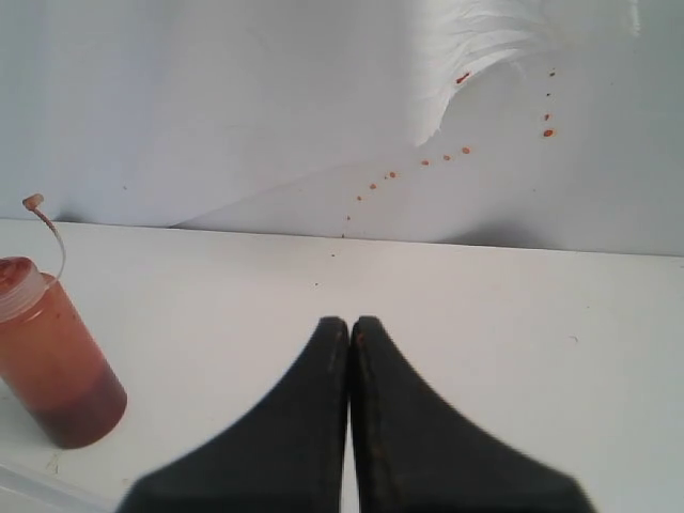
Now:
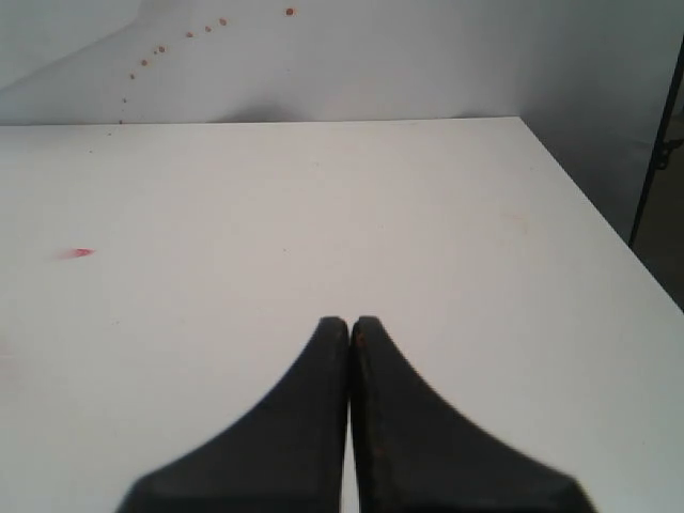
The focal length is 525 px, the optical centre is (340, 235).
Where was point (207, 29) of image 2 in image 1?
[446, 157]
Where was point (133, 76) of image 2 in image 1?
[360, 198]
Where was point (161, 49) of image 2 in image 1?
[392, 175]
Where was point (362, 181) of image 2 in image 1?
[641, 383]
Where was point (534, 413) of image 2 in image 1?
out of view
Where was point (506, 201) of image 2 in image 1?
out of view
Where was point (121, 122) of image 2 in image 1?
[342, 236]
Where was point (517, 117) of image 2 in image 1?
out of view
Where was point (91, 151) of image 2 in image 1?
[316, 283]
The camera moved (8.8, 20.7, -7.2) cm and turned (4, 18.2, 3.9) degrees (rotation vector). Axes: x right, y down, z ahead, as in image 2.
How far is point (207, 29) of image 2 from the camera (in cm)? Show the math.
Match in image 1: (446, 157)
Lens distortion: small
Corrected for the turn = (446, 157) rotated by (-4, -18.2, -3.9) degrees = (273, 194)
Parallax in y = 194 - 29 = 165 px
Pixels from centre = 194 - 235 = -41 px
Depth = (focal length * move down - pixels from centre * move ahead) / parallax = (525 * 20.7 - (-41) * (-7.2)) / 165 = (10867.5 - 295.2) / 165 = 10572.3 / 165 = 64.1 cm
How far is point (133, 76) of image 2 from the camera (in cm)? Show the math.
Match in image 1: (360, 198)
Lens distortion: small
Corrected for the turn = (360, 198) rotated by (-4, -18.2, -3.9) degrees = (188, 239)
Parallax in y = 239 - 76 = 163 px
Pixels from centre = 239 - 235 = 4 px
Depth = (focal length * move down - pixels from centre * move ahead) / parallax = (525 * 20.7 - 4 * (-7.2)) / 163 = (10867.5 - (-28.8)) / 163 = 10896.3 / 163 = 66.8 cm
